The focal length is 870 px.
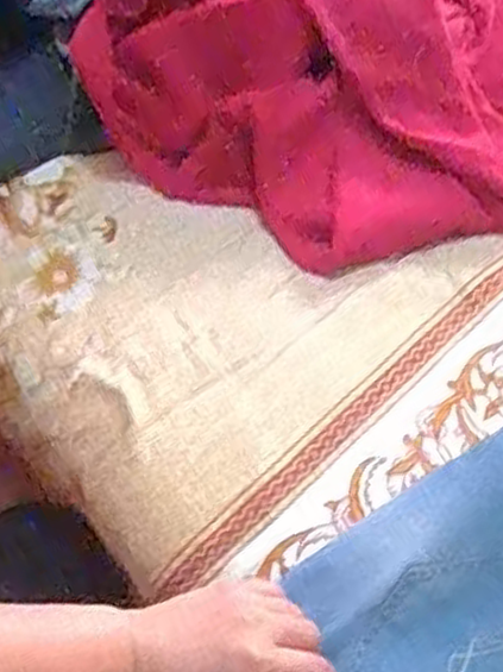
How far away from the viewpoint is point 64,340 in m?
0.646

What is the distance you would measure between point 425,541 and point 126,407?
0.227m

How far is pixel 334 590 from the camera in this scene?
52.9 centimetres

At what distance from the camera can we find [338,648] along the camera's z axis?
1.670ft

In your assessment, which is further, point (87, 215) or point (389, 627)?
point (87, 215)

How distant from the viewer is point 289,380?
62.8 centimetres

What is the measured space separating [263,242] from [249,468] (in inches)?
7.31

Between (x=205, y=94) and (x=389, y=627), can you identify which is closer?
(x=389, y=627)

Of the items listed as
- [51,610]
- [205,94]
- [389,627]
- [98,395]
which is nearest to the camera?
[51,610]

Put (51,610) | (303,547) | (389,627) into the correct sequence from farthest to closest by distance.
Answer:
(303,547)
(389,627)
(51,610)

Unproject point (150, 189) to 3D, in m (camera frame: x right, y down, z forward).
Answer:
(-0.078, -0.112, 0.710)

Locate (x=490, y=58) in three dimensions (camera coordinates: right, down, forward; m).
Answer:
(0.195, -0.223, 0.731)

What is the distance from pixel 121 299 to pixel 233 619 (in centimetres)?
28.0

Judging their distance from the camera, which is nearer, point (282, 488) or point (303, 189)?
point (282, 488)

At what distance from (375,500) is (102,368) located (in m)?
0.215

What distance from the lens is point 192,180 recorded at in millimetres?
706

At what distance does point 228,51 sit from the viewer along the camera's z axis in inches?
26.75

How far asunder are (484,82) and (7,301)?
16.20 inches

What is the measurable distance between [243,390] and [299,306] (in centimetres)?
8.1

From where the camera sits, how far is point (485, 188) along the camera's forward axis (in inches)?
27.26

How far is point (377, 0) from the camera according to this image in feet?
2.257

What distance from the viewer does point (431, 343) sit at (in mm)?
637

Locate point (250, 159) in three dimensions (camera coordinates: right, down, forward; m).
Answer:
(0.000, -0.134, 0.695)
